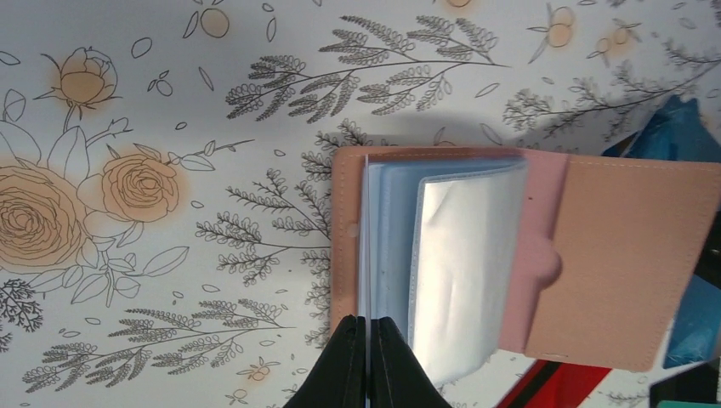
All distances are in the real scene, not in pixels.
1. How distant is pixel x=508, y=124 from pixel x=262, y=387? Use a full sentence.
Taking depth into account, pixel x=262, y=387 and pixel x=508, y=124 are 0.165 m apart.
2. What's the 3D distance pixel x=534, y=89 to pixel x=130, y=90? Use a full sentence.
Between pixel x=534, y=89 and pixel x=130, y=90, the distance is 0.155 m.
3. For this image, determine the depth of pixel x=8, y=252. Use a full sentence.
The camera's distance to pixel x=8, y=252 comes out to 0.133 m.
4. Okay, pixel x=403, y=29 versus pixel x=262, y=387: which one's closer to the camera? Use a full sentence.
Out of pixel x=403, y=29 and pixel x=262, y=387, closest to the camera is pixel x=403, y=29.
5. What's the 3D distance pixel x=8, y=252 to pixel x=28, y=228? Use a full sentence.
In the real scene, pixel x=8, y=252 and pixel x=28, y=228 are separated by 0.012 m, point to point.
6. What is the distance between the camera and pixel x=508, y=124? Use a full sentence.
Pixel x=508, y=124 has a depth from the camera of 0.157 m.
